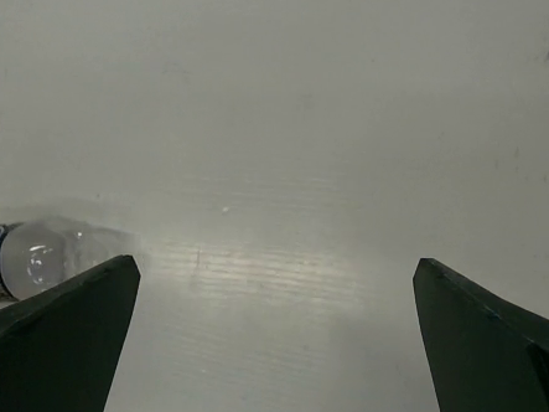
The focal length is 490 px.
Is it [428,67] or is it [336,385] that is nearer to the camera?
[336,385]

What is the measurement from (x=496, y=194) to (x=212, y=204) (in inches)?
7.38

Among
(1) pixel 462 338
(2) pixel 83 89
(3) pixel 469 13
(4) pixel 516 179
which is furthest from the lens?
(2) pixel 83 89

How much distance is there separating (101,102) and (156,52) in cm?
6.0

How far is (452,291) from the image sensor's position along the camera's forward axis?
11.3cm

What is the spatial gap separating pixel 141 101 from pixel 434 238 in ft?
0.80

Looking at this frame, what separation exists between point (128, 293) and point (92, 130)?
0.28 meters

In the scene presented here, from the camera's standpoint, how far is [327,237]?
0.32m

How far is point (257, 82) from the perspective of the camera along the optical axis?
0.36 m

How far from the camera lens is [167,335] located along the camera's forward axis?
1.100 ft

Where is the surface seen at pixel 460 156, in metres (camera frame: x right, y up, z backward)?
(0.117, 0.031, -0.301)

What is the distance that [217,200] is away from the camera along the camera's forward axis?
13.63 inches

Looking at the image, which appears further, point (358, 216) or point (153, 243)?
point (153, 243)

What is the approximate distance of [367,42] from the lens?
1.106ft

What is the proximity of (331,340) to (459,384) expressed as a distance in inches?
7.77

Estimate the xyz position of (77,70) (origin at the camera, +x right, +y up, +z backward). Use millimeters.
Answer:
(-165, 114, -412)

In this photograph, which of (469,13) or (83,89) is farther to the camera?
(83,89)

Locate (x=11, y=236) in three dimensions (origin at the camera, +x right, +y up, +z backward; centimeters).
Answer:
(-18.0, -2.1, -33.7)

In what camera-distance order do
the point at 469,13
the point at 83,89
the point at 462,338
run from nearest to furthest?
the point at 462,338, the point at 469,13, the point at 83,89

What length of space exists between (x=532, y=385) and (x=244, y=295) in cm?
25.9

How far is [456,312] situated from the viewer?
11.0 centimetres

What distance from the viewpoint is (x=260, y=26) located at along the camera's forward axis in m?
0.37

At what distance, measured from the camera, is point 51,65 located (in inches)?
16.65
